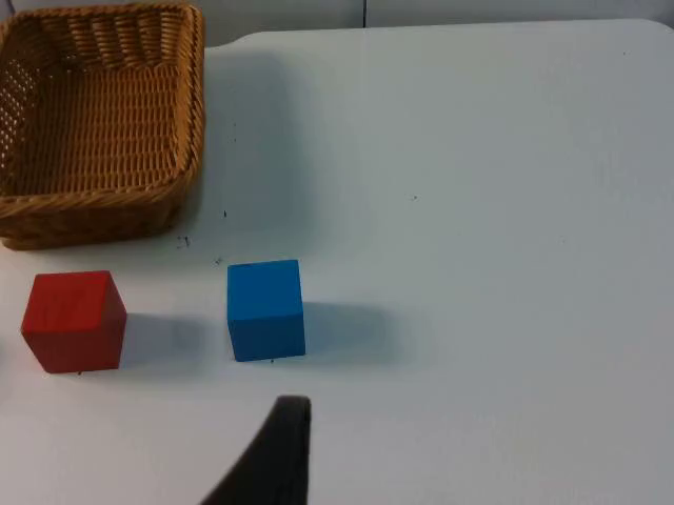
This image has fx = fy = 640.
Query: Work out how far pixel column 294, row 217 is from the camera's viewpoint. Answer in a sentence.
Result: By my estimate, pixel column 294, row 217 is 545 mm from the camera.
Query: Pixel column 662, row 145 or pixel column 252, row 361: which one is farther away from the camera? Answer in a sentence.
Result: Between pixel column 662, row 145 and pixel column 252, row 361, the one lying at greater depth is pixel column 662, row 145.
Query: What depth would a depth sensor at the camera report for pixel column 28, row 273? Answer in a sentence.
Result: Relative to the camera, pixel column 28, row 273 sits at a depth of 505 mm.
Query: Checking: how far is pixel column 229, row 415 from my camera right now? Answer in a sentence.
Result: The estimated depth of pixel column 229, row 415 from the camera is 425 mm.
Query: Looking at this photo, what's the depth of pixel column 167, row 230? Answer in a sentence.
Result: In this image, the depth of pixel column 167, row 230 is roughly 534 mm.
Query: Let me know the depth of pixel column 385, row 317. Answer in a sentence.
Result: The depth at pixel column 385, row 317 is 476 mm.
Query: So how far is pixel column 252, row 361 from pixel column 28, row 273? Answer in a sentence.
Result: Pixel column 28, row 273 lies at a distance from pixel column 252, row 361 of about 198 mm.
